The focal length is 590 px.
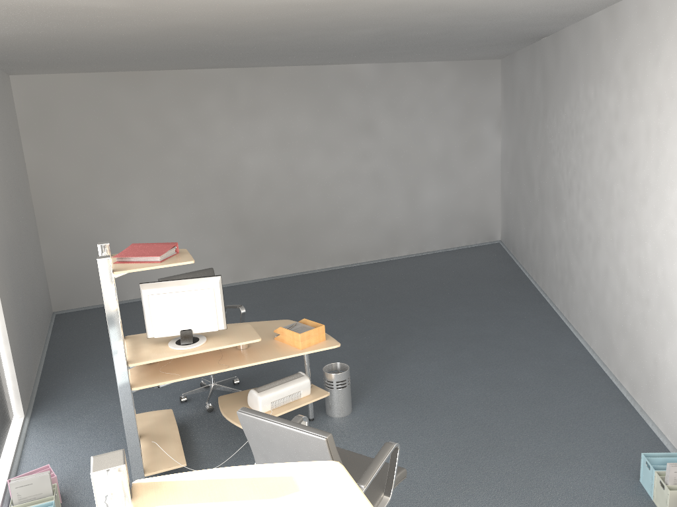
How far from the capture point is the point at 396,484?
287 cm

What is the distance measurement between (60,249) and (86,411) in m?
3.27

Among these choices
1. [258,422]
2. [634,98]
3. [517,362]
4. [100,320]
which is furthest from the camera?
[100,320]

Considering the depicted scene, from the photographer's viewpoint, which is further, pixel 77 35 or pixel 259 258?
pixel 259 258

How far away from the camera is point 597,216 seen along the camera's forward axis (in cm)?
513

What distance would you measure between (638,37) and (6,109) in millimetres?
6092

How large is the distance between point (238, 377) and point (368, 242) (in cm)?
419

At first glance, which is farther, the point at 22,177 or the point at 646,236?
the point at 22,177

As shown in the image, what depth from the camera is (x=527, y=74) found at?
24.8 feet

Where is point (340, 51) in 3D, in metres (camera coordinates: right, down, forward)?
(0.02, -2.30, 6.65)

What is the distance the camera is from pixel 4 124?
19.9 feet

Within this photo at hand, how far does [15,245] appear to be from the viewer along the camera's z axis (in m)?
5.60

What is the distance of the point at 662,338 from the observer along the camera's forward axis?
3954mm

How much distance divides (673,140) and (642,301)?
1208mm

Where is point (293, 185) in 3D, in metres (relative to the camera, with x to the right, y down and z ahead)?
(-0.65, -0.99, 8.50)

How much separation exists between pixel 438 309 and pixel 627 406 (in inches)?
105

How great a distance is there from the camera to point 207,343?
3822 millimetres

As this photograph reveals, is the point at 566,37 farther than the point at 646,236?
Yes

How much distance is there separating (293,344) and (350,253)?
5.02 meters

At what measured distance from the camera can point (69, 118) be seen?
23.8ft

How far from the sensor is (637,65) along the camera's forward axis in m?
4.19

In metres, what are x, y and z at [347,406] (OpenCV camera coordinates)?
(0.07, 1.20, 4.56)

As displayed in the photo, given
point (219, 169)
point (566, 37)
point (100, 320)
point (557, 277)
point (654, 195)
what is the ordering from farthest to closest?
point (219, 169), point (100, 320), point (557, 277), point (566, 37), point (654, 195)
